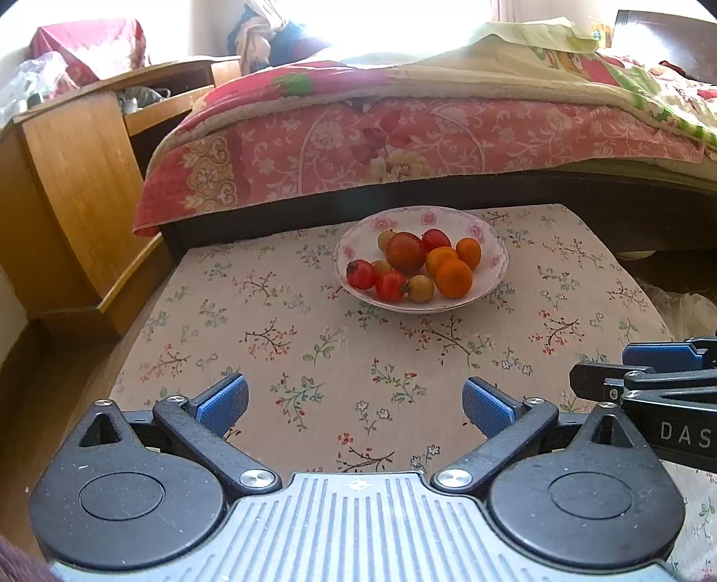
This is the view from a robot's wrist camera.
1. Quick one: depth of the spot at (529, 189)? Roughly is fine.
411 mm
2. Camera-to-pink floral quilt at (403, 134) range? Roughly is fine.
386 mm
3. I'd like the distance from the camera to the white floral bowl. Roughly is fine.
296 mm
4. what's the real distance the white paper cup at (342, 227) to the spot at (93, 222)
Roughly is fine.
I don't see any white paper cup in this image.
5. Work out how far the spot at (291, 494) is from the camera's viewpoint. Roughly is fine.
57 mm
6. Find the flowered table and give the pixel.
(313, 349)
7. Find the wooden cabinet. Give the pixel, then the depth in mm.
(80, 192), 549 mm
